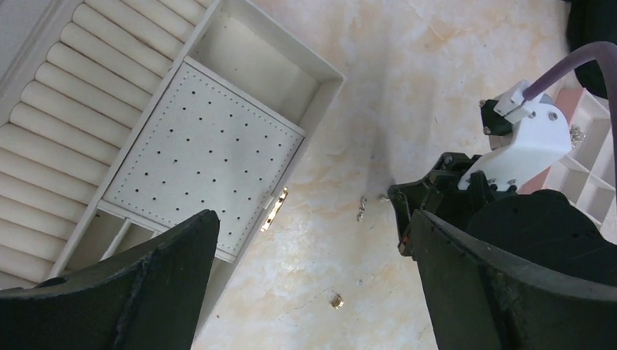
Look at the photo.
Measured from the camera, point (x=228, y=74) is 0.26 m away.
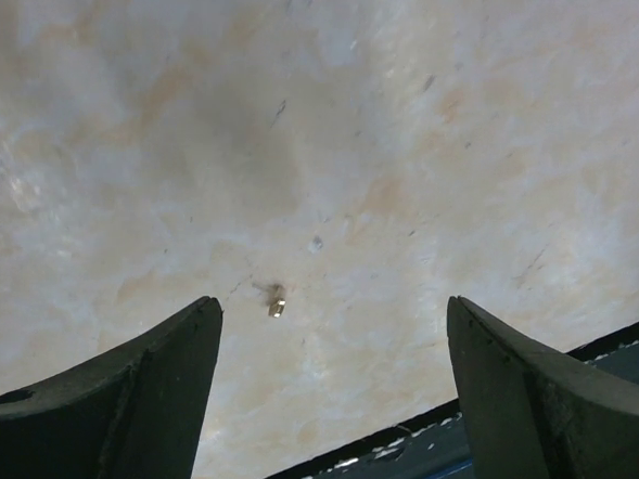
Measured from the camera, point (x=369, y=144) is 0.20 m away.
